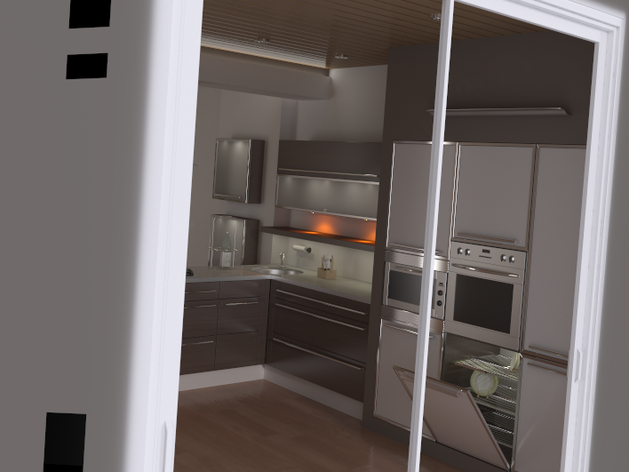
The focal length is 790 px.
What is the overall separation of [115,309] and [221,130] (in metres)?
6.03

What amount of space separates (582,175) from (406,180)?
136cm

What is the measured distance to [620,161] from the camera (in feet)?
11.9

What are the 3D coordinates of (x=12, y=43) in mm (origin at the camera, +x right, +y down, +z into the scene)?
(-712, -456, 1881)

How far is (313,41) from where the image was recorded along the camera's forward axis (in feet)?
17.9

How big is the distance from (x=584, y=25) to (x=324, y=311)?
327 cm

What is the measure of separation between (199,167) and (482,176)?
445 cm

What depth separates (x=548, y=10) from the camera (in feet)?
10.5

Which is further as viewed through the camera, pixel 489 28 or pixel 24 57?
pixel 489 28

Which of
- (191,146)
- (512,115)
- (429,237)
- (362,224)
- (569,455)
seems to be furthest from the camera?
(362,224)

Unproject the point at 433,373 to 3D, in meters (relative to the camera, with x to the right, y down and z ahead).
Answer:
(0.78, 0.90, 5.16)

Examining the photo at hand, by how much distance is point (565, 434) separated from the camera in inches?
145

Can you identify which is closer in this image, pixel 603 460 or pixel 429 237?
pixel 429 237

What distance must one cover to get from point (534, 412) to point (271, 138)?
3778mm

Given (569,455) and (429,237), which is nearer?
(429,237)

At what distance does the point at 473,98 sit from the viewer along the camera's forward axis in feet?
16.0

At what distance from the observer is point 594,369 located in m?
3.67

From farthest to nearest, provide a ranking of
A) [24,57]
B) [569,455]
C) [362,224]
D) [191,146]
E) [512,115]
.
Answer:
[362,224]
[512,115]
[569,455]
[191,146]
[24,57]

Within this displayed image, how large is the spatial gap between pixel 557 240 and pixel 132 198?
2960 millimetres

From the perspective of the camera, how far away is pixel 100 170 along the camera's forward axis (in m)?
2.05

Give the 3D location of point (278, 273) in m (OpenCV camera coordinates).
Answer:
(-0.32, 0.33, 7.11)

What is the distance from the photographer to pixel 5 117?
1.89 meters

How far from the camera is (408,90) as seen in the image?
5.32m
